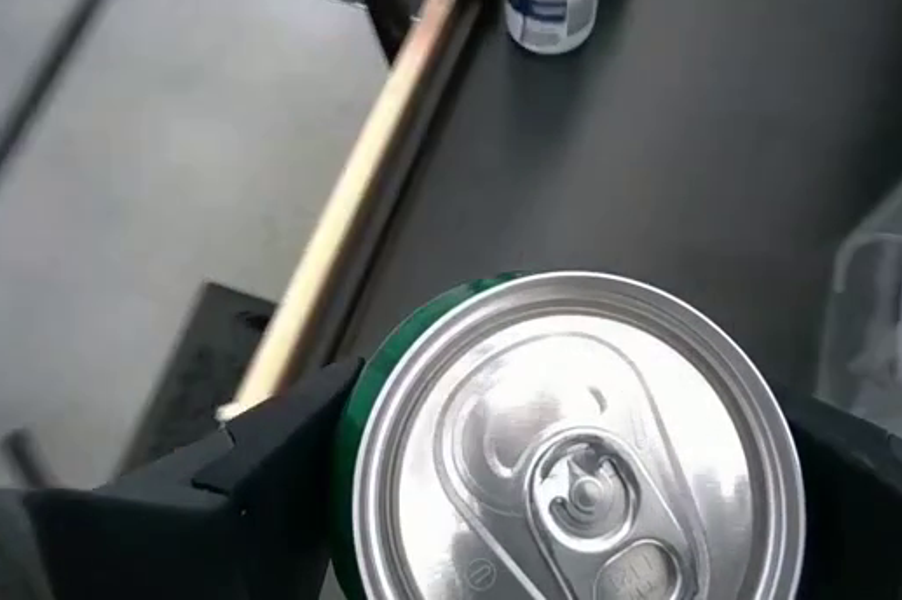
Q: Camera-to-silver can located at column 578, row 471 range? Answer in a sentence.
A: The camera is 6.9 cm from the silver can located at column 578, row 471.
